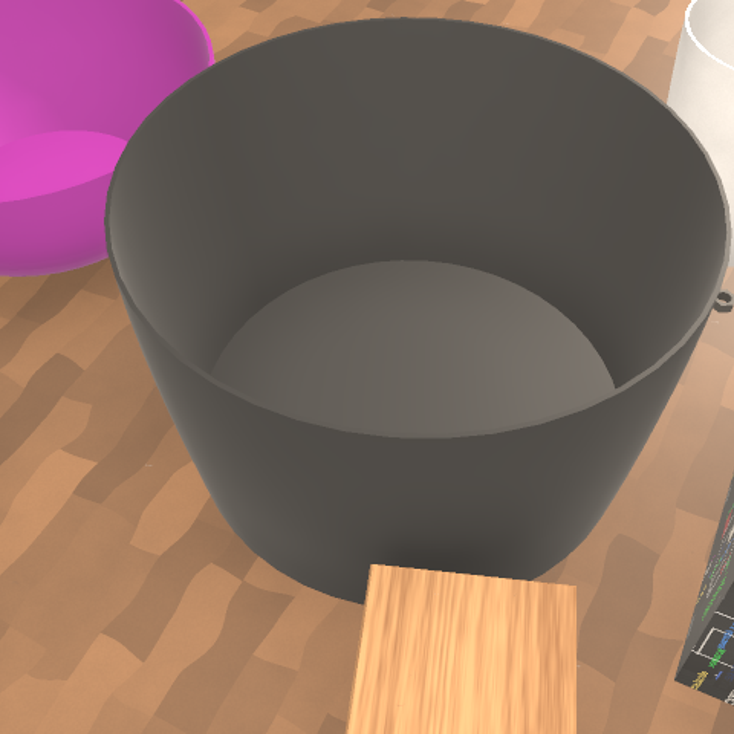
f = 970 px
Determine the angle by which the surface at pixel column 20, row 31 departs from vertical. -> 16°.
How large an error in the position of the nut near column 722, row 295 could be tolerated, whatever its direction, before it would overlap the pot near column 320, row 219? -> 6.0 cm.
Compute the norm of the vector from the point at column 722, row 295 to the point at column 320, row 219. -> 18.4 cm.
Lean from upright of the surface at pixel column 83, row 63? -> 31°.
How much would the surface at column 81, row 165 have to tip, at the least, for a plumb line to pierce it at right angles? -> 0°.
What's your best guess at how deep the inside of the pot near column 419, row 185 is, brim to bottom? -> 11.7 cm.
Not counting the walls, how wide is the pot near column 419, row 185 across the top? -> 19.1 cm.
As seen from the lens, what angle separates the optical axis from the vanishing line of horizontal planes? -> 51°.
